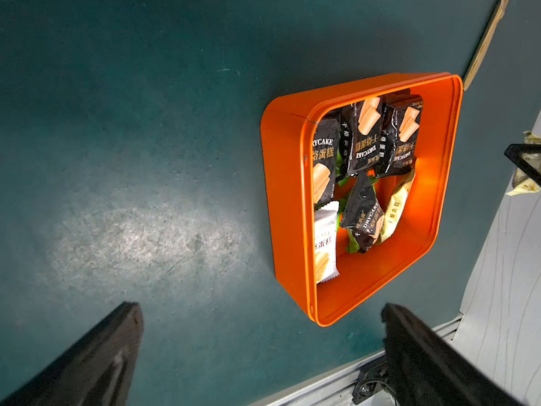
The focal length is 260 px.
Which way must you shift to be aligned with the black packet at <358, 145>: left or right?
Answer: right
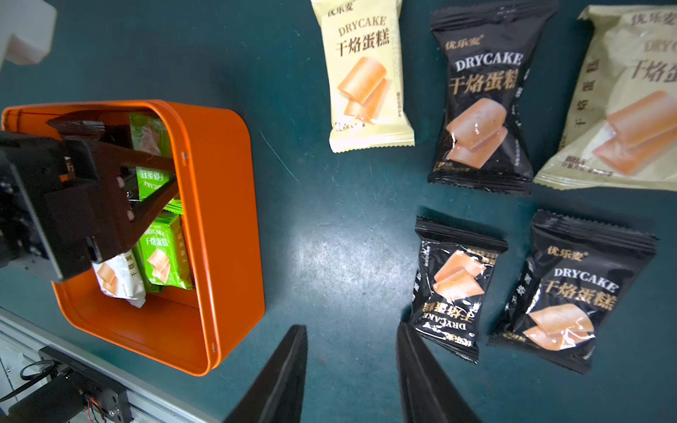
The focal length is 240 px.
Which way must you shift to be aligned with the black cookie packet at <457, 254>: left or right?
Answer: right
